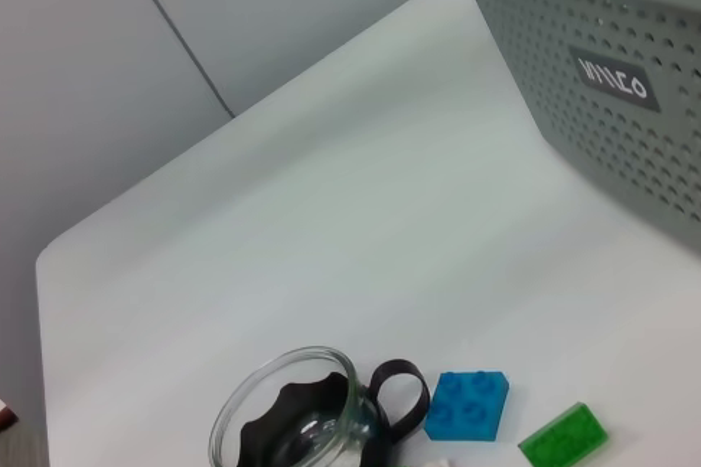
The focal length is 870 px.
Toward the green block located at <566, 438>, does the bin located at <612, 87> need to move up or down in the image?
Answer: down
In the camera view, which way is the blue block located at <468, 405> from the teacup: left or right?
Answer: right
For moving the bin located at <612, 87> to the teacup, state the direction in the image: up or down.
Answer: down
Is the blue block located at <468, 405> under 2 cm across? Write 1 for yes and 0 for no.
Answer: 0
The bin located at <612, 87>: which way does the teacup have to move to get there, right or left?
Answer: right
